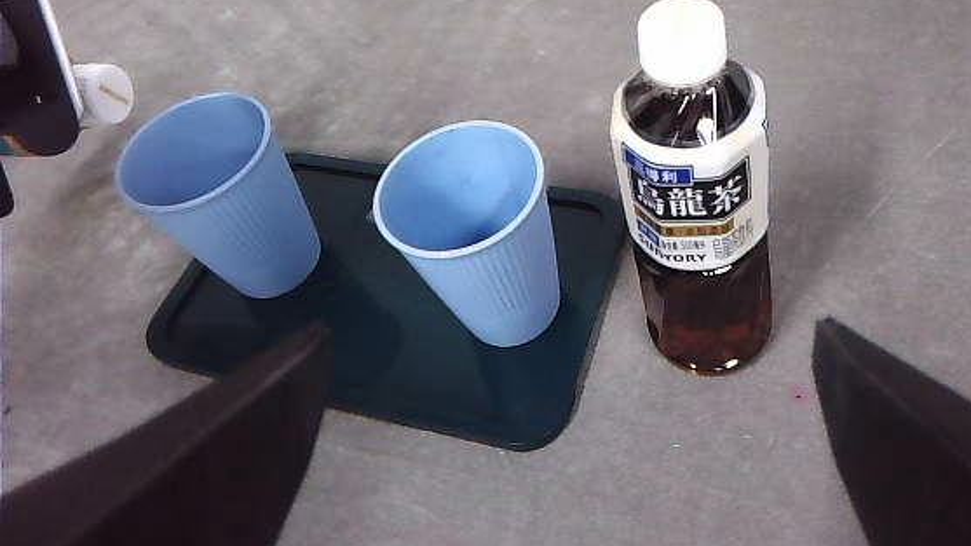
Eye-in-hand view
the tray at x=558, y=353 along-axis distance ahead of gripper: 24.8 centimetres
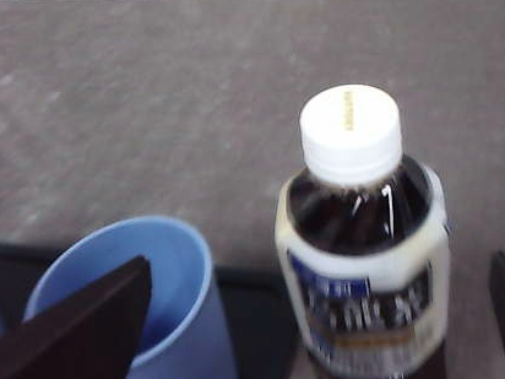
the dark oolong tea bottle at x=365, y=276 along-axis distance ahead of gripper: 4.1 centimetres
